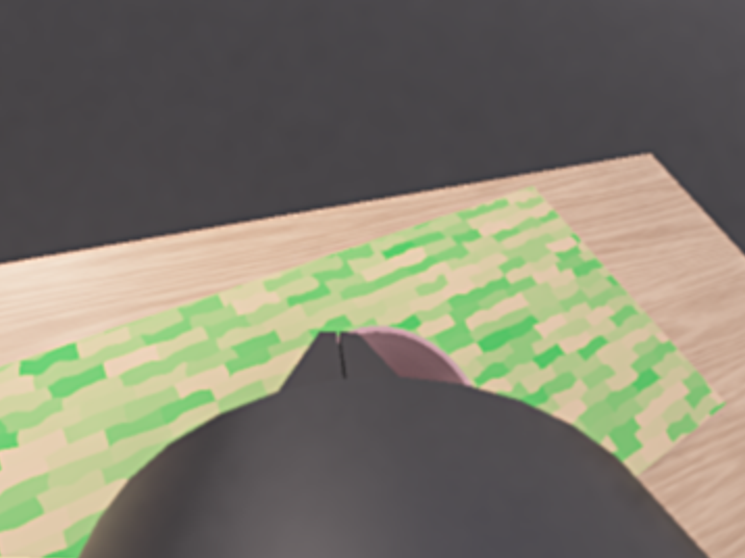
Query: Tell me whether the surface at (x=279, y=332) is left or right of the end effector.
Result: left
Query: Moving forward 30 centimetres along where it's aimed, does the hand stay short of the surface at (x=402, y=307)?
Result: no
Query: Which direction and how far sideways to align the fingertips with the surface at (x=402, y=307)? (in cm) Leave out the unit. Use signs: + is left.
Result: -5.5
